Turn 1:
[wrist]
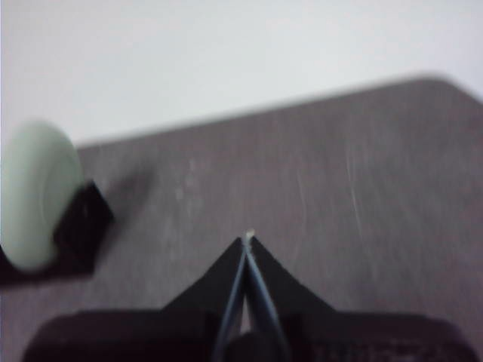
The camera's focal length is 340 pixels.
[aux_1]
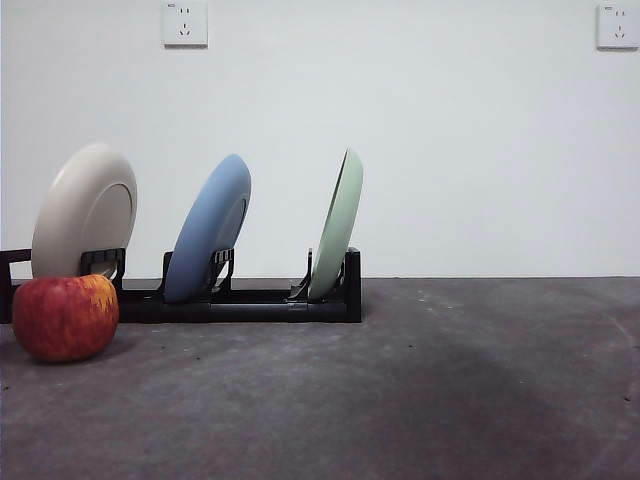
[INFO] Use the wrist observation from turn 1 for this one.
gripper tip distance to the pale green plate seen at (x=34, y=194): 32.3 cm.
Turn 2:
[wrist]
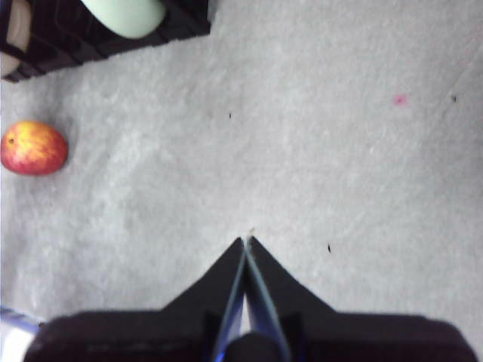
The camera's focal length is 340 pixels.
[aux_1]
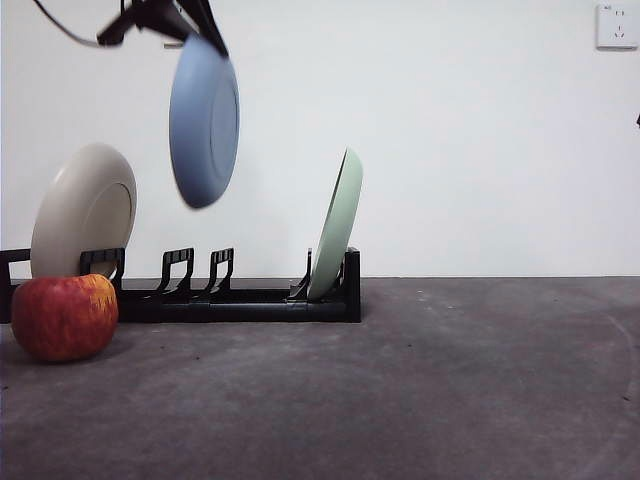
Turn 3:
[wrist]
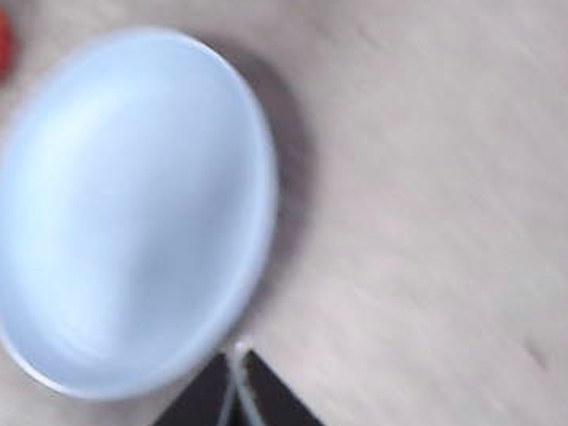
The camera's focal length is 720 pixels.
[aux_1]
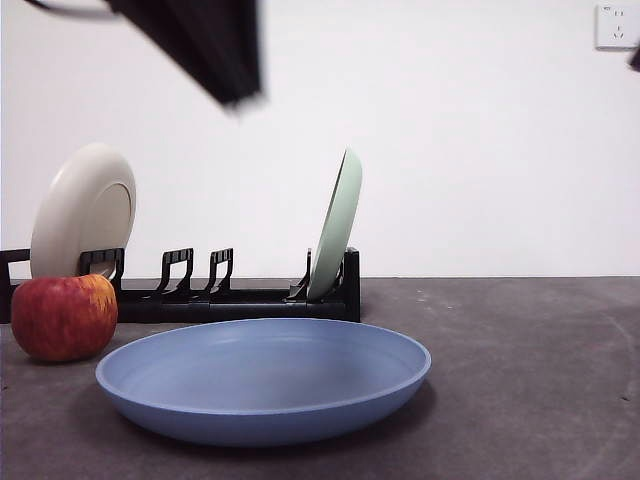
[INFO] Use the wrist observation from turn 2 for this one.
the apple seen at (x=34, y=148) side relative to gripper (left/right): Left.
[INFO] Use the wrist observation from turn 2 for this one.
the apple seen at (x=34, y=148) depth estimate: 42.2 cm.
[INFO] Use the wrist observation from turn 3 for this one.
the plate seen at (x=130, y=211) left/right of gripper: Left.
